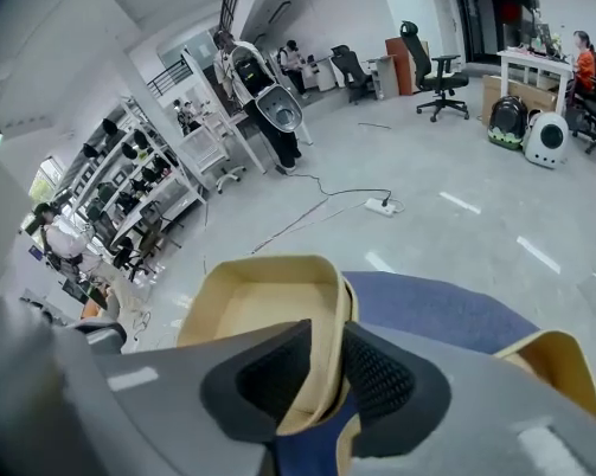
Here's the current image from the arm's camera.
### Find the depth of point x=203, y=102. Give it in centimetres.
Roughly 431.2 cm.

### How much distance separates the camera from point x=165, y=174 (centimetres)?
Close to 215.1 cm.

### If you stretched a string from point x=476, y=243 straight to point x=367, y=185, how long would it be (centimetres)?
It's about 82.4 cm.

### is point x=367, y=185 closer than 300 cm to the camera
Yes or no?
Yes.

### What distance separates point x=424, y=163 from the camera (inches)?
It's 43.1 in away.

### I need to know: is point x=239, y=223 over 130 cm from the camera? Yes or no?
Yes.

